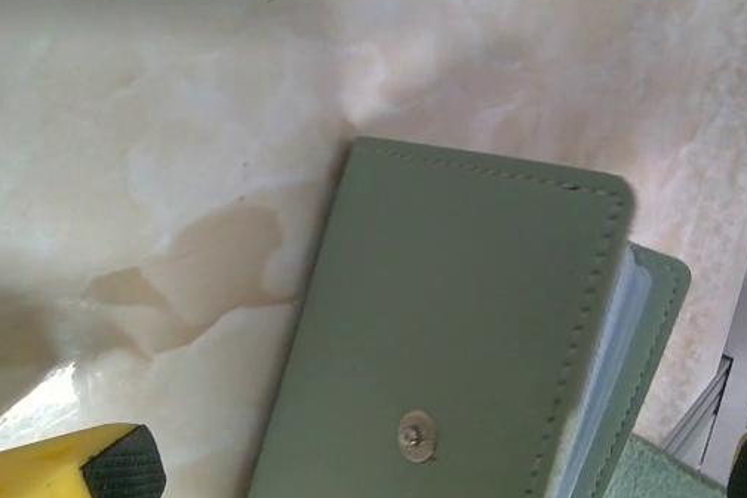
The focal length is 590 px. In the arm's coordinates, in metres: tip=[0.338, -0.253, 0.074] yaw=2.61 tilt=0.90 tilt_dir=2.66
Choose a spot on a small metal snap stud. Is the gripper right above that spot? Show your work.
Small metal snap stud: at (415, 437)
Spot straight below the gripper: (232, 332)
Error right in the image ≈ 0.010 m
Error up in the image ≈ -0.011 m
Image right, in the arm's axes = (cos(yaw), sin(yaw)) = (cos(2.61), sin(2.61)) = (-0.862, 0.507)
Image up, in the arm's axes = (-sin(yaw), cos(yaw)) = (-0.507, -0.862)
Move = error right × image right + error up × image up = 0.010 × (-0.862, 0.507) + (-0.011) × (-0.507, -0.862) = (-0.003, 0.015) m
New position = tip + move = (0.338, -0.253) + (-0.003, 0.015) = (0.335, -0.238) m
Distance to move = √((-0.003)² + 0.015²) = 0.015 m
Lined up (within 0.02 m)? 0.015 < 0.02, so yes
